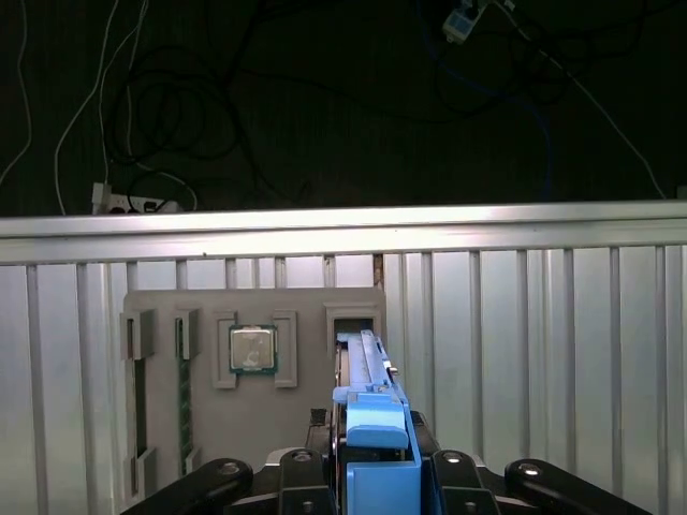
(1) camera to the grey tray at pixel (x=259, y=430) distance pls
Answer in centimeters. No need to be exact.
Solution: 34 cm, roughly.
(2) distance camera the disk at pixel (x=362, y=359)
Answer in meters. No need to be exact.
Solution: The disk at pixel (x=362, y=359) sits about 0.21 m away.
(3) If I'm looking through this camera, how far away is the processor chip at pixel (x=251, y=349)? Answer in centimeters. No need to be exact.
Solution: Somewhere near 32 cm.
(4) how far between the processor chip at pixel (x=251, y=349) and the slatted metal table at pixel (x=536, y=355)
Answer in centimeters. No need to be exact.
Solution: That's roughly 23 cm.
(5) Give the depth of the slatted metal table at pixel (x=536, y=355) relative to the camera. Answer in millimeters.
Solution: Its depth is about 354 mm.
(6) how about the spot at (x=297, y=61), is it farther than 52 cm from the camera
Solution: Yep
